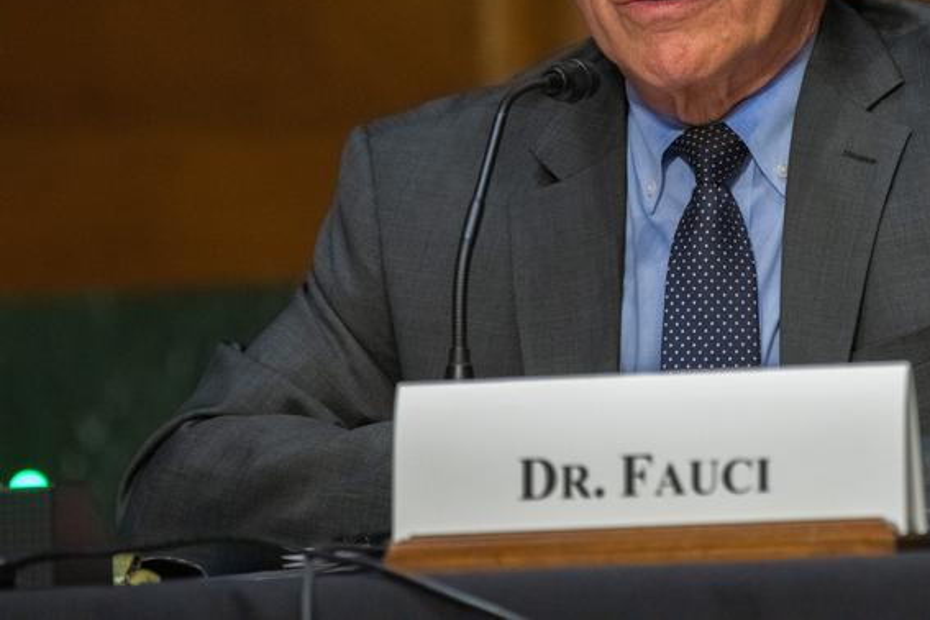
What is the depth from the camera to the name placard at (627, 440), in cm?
377.7
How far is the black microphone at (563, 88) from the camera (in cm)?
414.3
